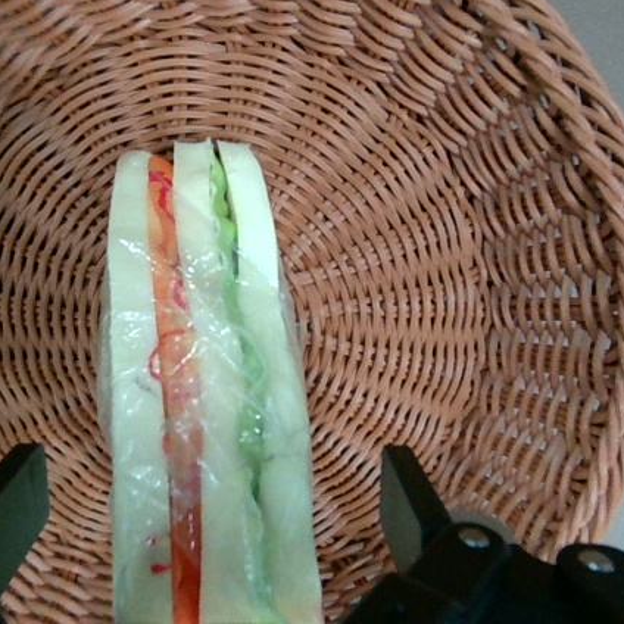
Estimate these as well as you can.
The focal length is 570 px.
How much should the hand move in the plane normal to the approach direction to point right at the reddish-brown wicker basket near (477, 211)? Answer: Right: 9.5 cm and up: 6.8 cm
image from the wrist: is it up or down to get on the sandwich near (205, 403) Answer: Up
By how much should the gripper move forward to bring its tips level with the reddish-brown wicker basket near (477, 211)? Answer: Around 6.5 cm
